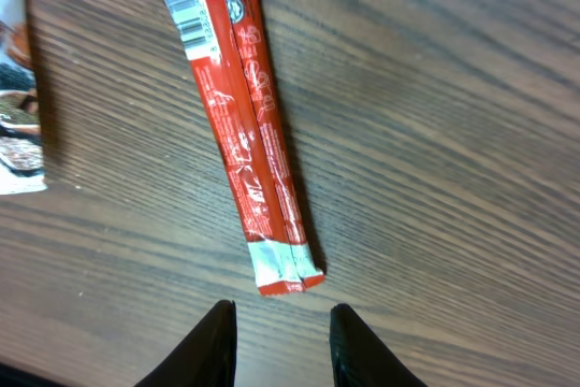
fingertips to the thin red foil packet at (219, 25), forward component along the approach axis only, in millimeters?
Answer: 60 millimeters
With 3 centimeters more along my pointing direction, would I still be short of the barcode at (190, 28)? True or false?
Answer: true
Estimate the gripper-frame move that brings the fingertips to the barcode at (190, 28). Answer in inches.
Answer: 1.3 inches left / 2.9 inches up / 2.4 inches forward
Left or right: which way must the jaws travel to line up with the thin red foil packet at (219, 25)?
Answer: left
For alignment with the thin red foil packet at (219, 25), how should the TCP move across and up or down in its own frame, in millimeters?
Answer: 23 millimeters left / 74 millimeters up
